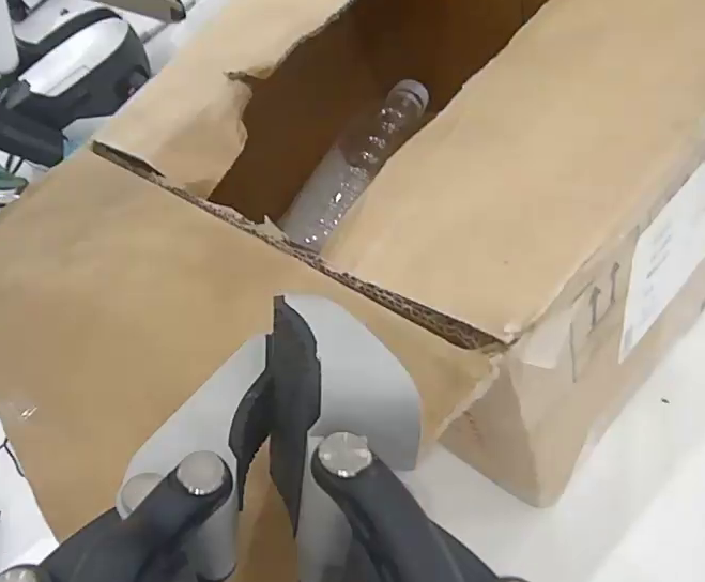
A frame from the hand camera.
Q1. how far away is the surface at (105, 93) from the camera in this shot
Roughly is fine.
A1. 2.01 m

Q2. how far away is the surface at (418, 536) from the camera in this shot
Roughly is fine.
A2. 0.07 m

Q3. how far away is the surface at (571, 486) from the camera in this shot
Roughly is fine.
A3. 0.26 m

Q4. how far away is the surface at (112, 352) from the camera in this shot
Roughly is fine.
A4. 0.18 m

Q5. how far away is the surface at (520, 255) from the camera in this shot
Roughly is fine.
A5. 0.16 m

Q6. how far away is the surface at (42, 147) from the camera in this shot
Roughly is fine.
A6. 1.83 m

